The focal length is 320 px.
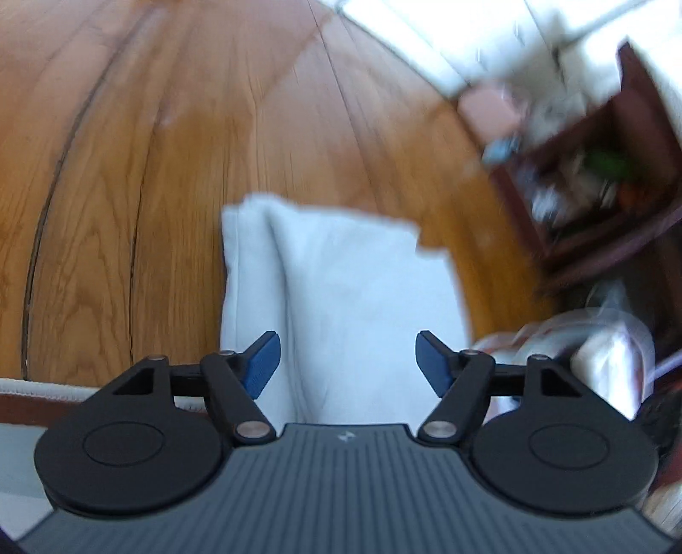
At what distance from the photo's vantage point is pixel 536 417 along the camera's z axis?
6.2cm

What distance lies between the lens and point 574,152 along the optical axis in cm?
92.8

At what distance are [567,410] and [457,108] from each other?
143.0cm

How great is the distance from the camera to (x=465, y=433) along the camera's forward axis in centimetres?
6.3

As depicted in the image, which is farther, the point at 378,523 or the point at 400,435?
the point at 400,435

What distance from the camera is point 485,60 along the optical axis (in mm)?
1038

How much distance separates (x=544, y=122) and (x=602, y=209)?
468 mm

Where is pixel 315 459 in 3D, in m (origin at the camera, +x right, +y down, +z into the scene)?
(-0.006, 0.036, 0.055)

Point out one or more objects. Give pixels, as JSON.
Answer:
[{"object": "wooden floor", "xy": [171, 171]}, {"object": "white garment", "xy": [341, 277]}]

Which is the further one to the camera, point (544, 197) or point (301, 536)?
point (544, 197)

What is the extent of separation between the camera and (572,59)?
3.332 ft

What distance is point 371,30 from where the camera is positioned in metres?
0.86

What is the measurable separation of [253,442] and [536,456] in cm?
6.0

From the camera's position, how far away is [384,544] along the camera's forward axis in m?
0.04

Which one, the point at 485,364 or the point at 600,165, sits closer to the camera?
the point at 485,364

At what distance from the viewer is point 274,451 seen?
0.186 feet

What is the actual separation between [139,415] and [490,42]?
1464 mm

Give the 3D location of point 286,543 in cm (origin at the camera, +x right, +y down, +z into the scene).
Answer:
(-0.9, 4.1, 3.5)
